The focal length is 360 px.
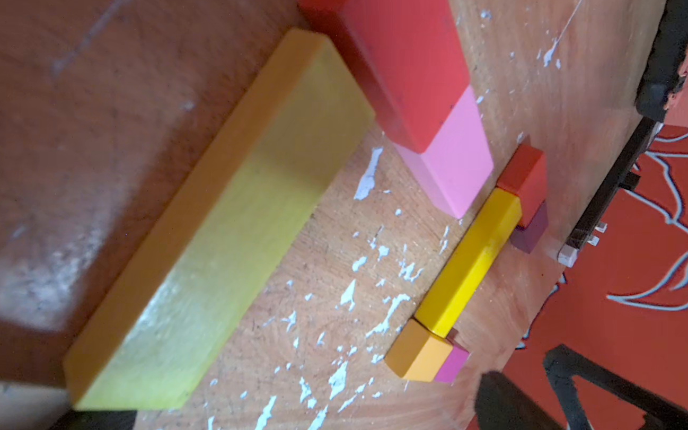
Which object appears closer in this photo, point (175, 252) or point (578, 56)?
point (175, 252)

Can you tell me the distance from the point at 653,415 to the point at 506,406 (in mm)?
210

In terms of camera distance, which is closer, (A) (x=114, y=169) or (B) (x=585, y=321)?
(A) (x=114, y=169)

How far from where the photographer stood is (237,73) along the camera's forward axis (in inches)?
2.98

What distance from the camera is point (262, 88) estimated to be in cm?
7.6

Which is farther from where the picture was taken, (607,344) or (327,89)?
(607,344)

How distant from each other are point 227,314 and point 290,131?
0.147 ft

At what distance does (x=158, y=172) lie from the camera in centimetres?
7.2

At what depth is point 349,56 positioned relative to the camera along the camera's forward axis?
0.287 ft

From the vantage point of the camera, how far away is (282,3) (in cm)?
7.7

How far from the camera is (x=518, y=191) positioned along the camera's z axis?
22.4 cm

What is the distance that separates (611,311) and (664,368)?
0.298ft

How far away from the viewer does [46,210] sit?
0.060 meters

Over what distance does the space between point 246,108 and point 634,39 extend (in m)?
0.366

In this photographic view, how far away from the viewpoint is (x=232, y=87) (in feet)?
0.251

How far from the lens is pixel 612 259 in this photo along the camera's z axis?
2.277 ft

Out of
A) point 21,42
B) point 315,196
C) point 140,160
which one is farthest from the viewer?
point 315,196

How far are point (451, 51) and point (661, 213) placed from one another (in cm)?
76.3

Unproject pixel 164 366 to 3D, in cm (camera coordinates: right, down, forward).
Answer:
(-4.2, 3.3, 8.0)

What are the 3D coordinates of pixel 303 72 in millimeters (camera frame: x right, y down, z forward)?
(-9, -29, 74)

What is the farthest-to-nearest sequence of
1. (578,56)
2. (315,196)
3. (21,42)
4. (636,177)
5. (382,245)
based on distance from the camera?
(636,177), (578,56), (382,245), (315,196), (21,42)

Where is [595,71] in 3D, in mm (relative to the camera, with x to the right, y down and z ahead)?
(178, -98, 275)

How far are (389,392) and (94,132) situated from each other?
0.250m
